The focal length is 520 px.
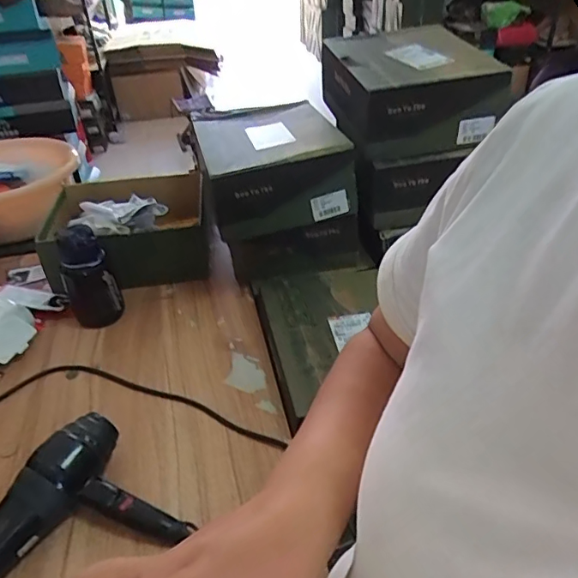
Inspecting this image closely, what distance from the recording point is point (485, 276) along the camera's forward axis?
235 mm

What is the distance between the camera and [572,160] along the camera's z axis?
22.6 cm

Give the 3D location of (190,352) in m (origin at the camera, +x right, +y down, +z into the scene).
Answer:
(-0.173, 0.113, 0.915)

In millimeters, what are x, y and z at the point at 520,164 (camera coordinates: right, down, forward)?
(111, -60, 249)

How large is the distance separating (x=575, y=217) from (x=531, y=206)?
1.05 inches

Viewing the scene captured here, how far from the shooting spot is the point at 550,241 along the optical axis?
21.5cm

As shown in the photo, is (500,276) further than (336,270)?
No

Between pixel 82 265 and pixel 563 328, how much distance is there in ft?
2.767

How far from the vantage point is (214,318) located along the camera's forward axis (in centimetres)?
98.5

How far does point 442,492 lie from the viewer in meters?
0.207

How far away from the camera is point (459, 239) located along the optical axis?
0.258m

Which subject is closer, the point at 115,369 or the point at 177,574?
the point at 177,574

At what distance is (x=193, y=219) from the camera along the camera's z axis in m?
1.236

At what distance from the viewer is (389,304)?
1.178 ft

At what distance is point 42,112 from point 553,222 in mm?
2263

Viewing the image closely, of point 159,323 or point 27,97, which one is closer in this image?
point 159,323

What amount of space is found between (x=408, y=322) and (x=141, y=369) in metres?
0.650

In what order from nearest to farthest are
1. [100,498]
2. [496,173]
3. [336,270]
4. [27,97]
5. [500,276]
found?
[500,276], [496,173], [100,498], [336,270], [27,97]

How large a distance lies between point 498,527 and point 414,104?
81.3 centimetres

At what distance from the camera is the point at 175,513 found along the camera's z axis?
675mm

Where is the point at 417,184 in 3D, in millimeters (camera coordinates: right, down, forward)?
(232, -189, 940)

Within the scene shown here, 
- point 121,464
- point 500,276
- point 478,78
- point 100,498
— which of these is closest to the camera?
point 500,276

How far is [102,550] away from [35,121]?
1916 millimetres
